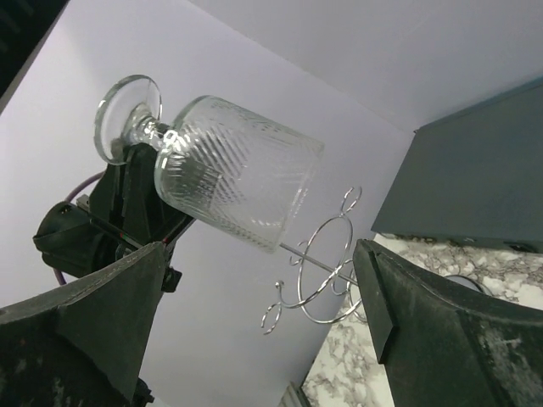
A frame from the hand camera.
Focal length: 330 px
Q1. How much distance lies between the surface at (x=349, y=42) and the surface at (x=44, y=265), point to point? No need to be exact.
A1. 84 centimeters

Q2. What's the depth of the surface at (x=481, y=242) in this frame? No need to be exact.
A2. 49 centimeters

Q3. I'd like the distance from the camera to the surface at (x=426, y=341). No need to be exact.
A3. 8 centimeters

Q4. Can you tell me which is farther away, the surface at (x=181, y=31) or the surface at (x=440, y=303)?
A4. the surface at (x=181, y=31)

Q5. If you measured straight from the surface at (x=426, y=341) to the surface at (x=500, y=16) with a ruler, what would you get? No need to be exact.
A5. 59 centimeters

